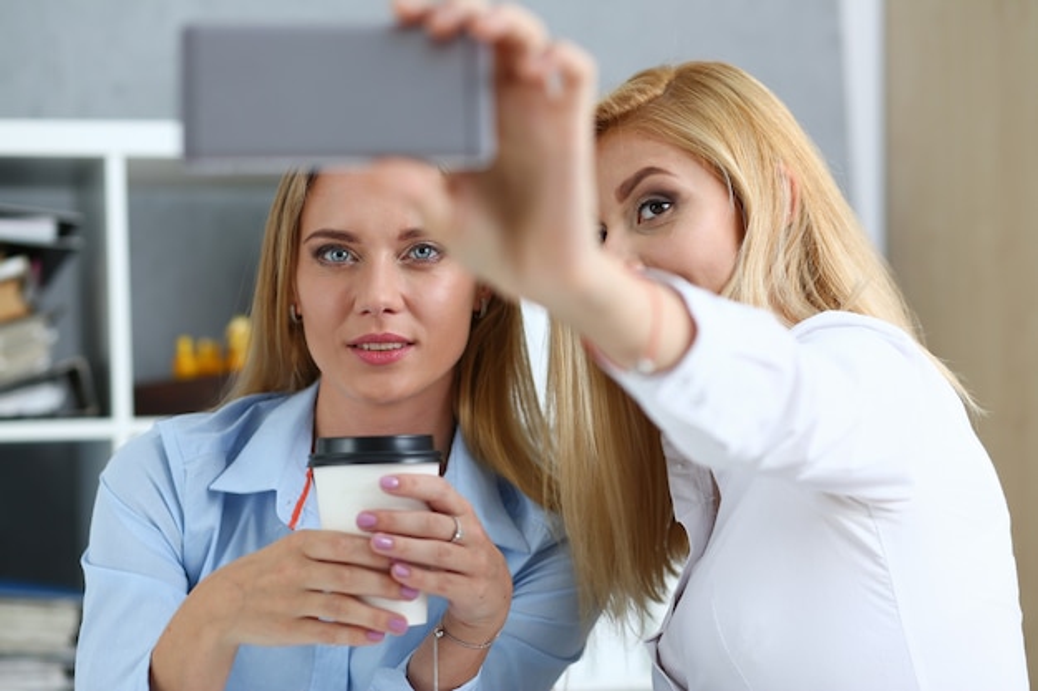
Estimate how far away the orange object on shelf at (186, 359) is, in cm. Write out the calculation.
Opposite edges: (184, 334), (184, 379)
Real size ~ 9.0 cm
Apparent size = 379 - 334 = 45 px
Focal length ~ 1320 px
Depth = focal length * real size / apparent size = 1320 * 9.0 / 45 = 264.0 cm
